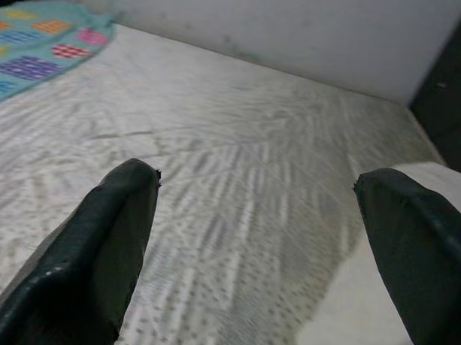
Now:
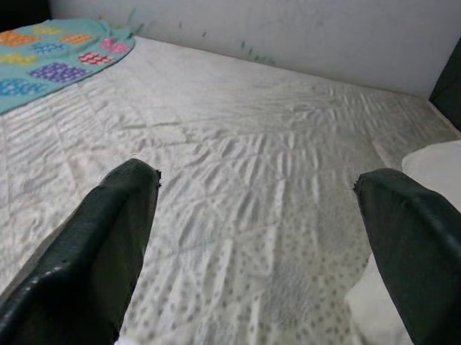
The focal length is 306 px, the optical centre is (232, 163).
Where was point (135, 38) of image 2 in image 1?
[115, 26]
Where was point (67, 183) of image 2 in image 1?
[29, 203]
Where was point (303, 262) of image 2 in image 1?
[262, 294]
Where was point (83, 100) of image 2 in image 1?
[52, 102]
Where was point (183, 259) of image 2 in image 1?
[143, 293]
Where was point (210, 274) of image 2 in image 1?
[169, 309]
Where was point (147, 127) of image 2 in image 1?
[118, 136]
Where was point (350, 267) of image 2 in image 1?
[307, 298]
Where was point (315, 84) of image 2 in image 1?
[297, 86]
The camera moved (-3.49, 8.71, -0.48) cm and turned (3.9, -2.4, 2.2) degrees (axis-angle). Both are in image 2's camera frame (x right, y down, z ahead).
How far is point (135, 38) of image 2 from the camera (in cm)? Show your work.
In image 1: (115, 26)
Lens distortion: small
Without the rotation = (115, 26) rotated by (-3.9, 2.4, -2.2) degrees = (128, 56)
Shift in y = 56 - 38 = 18 px
Pixels from centre = 56 - 163 = -107 px
Depth = (focal length * move down - pixels from centre * move ahead) / shift = (306 * 8.71 - (-107) * (-0.48)) / 18 = (2665.26 - 51.36) / 18 = 2613.9 / 18 = 145.2 cm
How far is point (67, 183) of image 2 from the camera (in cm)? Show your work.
In image 1: (29, 203)
Lens distortion: small
Without the rotation = (29, 203) rotated by (-3.9, 2.4, -2.2) degrees = (47, 231)
Shift in y = 231 - 183 = 48 px
Pixels from centre = 231 - 163 = 68 px
Depth = (focal length * move down - pixels from centre * move ahead) / shift = (306 * 8.71 - 68 * (-0.48)) / 48 = (2665.26 - (-32.64)) / 48 = 2697.9 / 48 = 56.2 cm
